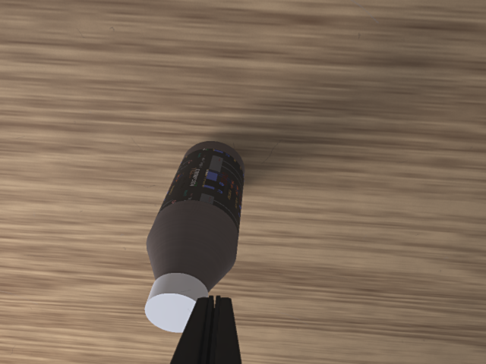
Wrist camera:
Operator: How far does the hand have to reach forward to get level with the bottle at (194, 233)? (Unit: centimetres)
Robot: 8 cm
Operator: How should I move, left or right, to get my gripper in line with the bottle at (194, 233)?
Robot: Left
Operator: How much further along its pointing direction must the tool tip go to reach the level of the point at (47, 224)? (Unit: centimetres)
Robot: 20 cm
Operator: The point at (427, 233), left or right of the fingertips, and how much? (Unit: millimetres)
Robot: 180 mm to the right
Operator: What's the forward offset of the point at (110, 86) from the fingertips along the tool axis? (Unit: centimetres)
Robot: 19 cm
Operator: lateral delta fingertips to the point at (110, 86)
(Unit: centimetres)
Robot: 10 cm to the left
